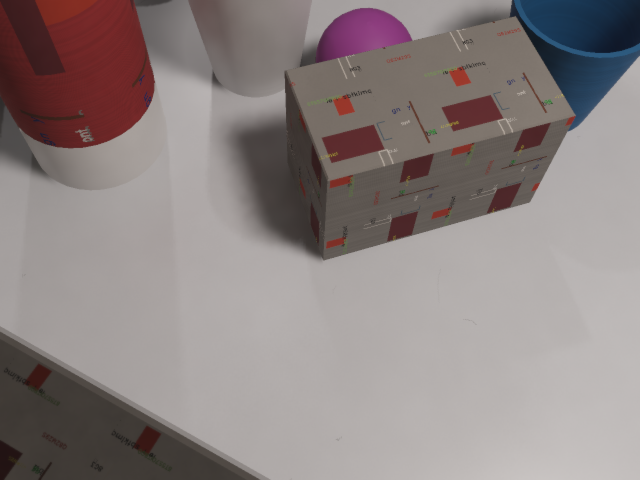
Let me know the depth of the spot at pixel <289, 107>.
A. 36cm
B. 55cm
Answer: A
Which is more close to camera, the spot at pixel <605, 30> or the spot at pixel <59, 101>?
A. the spot at pixel <605, 30>
B. the spot at pixel <59, 101>
Answer: B
Quick one: depth of the box at <421, 134>?
A. 48cm
B. 15cm
C. 23cm
D. 33cm
Answer: D
Tell me if the spot at pixel <151, 179> is nearer to the camera than 20cm.
A. Yes
B. No
Answer: B
